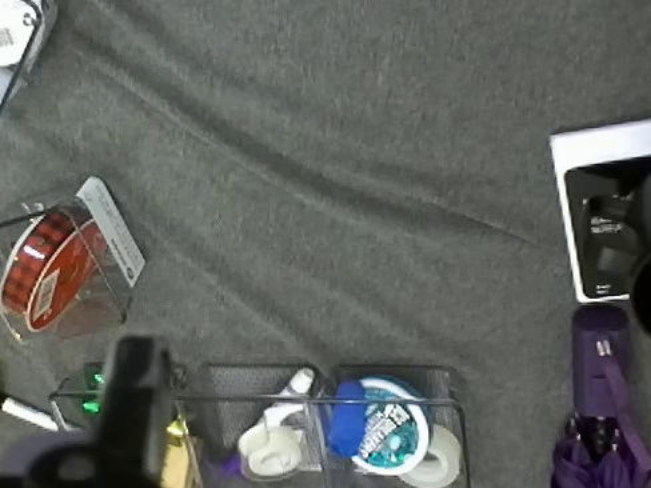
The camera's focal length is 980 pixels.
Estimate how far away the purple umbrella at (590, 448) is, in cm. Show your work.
Actual span ≈ 6.6 cm
Opposite edges: (555, 449), (645, 448)
Span in pixels = √((645 - 555)² + (449 - 448)²) = 90 px
Distance from the camera = focal length · actual span / span in pixels = 980 · 6.6 / 90 = 71.9 cm
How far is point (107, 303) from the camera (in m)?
0.790
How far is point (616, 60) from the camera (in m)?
0.603
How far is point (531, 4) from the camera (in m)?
0.599
